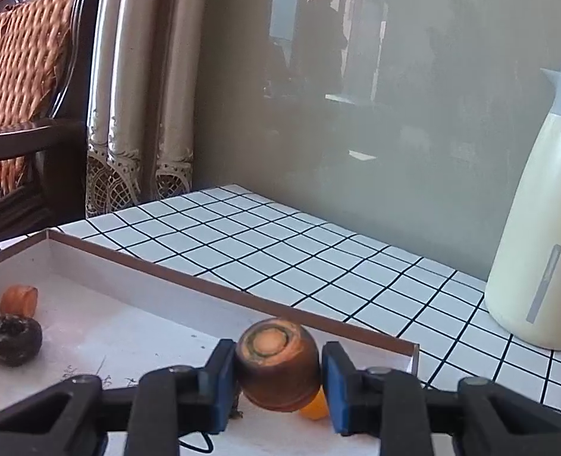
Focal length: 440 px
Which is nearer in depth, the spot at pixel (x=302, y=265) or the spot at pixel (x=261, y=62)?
the spot at pixel (x=302, y=265)
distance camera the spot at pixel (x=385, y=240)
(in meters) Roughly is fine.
0.61 metres
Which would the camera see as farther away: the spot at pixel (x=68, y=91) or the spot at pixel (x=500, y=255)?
the spot at pixel (x=68, y=91)
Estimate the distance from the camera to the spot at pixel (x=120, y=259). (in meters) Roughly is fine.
0.35 metres
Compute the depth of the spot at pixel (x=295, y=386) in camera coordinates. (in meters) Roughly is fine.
0.13 metres
